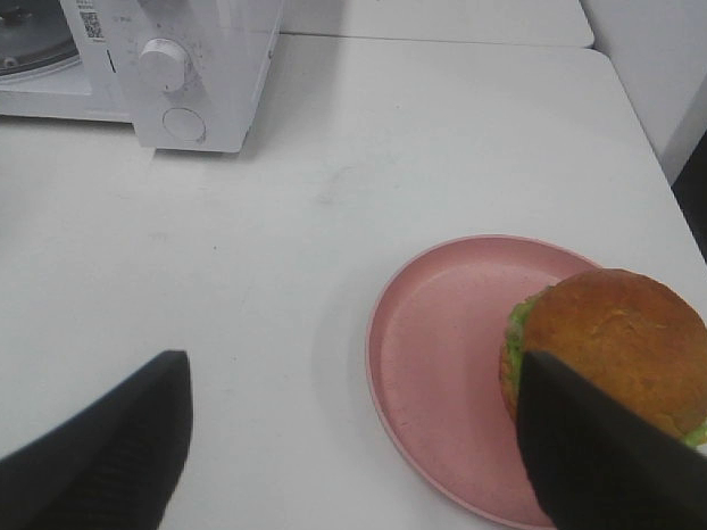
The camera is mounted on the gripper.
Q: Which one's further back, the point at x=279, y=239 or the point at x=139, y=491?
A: point at x=279, y=239
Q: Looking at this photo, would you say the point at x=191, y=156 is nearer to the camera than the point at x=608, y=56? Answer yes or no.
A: yes
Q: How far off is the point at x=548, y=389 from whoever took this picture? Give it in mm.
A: 107
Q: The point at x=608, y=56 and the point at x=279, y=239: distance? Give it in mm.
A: 475
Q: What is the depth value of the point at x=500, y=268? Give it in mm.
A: 443
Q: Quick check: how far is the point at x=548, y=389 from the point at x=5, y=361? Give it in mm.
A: 405
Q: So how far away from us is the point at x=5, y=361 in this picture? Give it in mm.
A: 400
